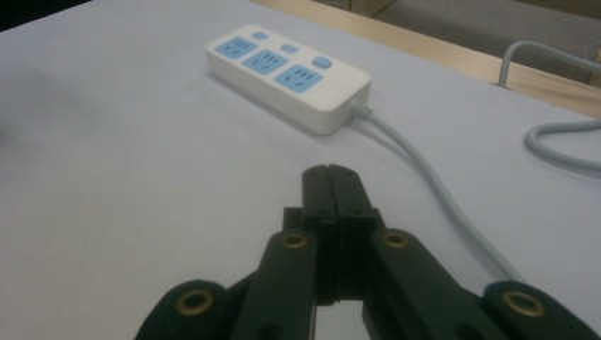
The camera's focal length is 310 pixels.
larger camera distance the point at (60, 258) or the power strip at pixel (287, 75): power strip at pixel (287, 75)
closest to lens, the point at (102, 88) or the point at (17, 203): point at (17, 203)
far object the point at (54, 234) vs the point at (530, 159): point at (530, 159)
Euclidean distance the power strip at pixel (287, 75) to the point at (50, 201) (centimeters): 21.3
